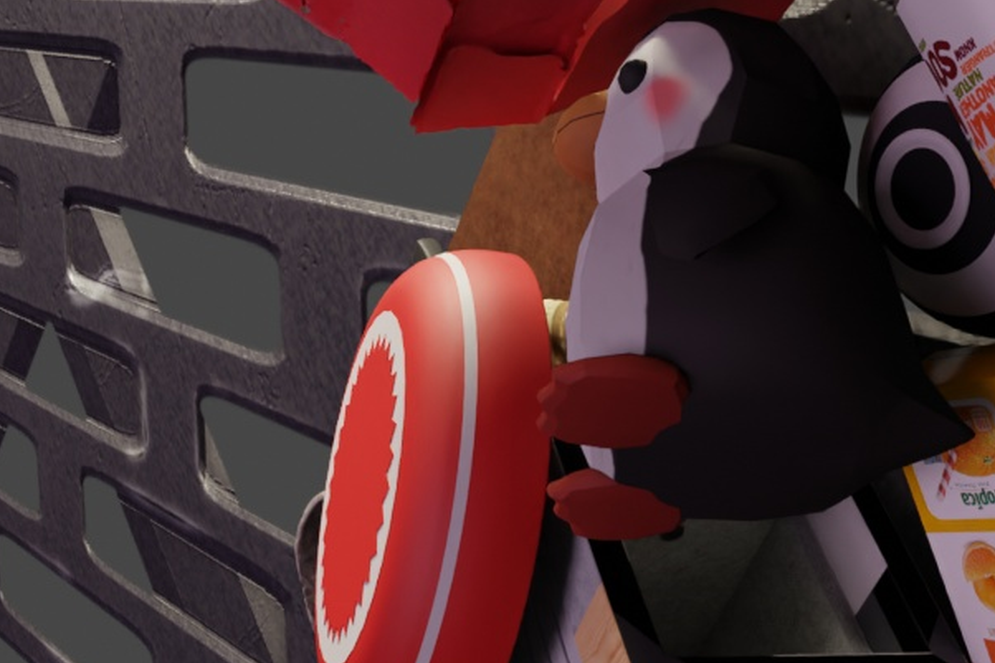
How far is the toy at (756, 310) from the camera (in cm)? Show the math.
Opposite edges: (749, 15), (749, 521)
True span ≈ 18.0 cm
Span in pixels = 521 - 15 = 506 px
Focal length ≈ 1520 px
Distance from the camera = focal length * true span / span in pixels = 1520 * 18.0 / 506 = 54.1 cm
